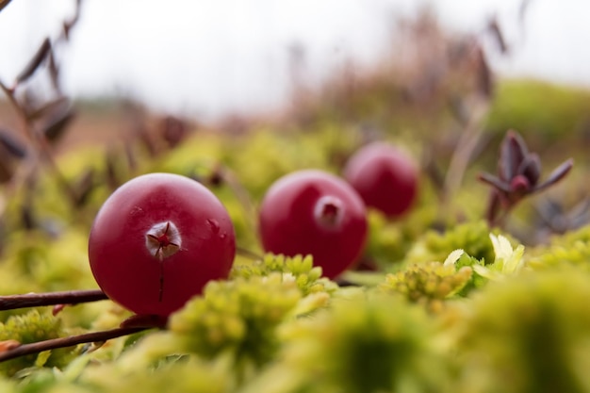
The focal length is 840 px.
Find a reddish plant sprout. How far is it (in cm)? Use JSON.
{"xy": [516, 176], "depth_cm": 10.3}
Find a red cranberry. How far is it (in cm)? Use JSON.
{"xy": [160, 243], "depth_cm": 7.9}
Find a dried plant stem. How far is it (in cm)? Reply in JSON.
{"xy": [464, 152], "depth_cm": 15.1}
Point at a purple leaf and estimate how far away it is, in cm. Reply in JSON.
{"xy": [512, 155], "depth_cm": 10.4}
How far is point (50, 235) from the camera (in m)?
0.160
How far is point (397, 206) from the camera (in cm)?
14.5
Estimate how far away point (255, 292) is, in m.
0.071
